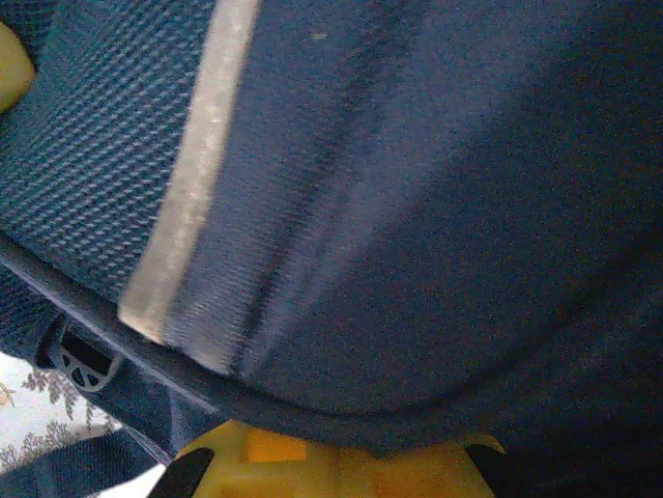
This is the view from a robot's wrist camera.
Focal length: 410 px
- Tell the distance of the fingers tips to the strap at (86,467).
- 15.2 centimetres from the fingertips.
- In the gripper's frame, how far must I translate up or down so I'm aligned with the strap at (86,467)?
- You'd move 9.1 centimetres down.
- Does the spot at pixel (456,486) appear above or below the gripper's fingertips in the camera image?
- The spot at pixel (456,486) appears below the gripper's fingertips in the camera image.
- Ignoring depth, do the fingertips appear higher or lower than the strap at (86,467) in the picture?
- In the picture, the fingertips appear higher than the strap at (86,467).
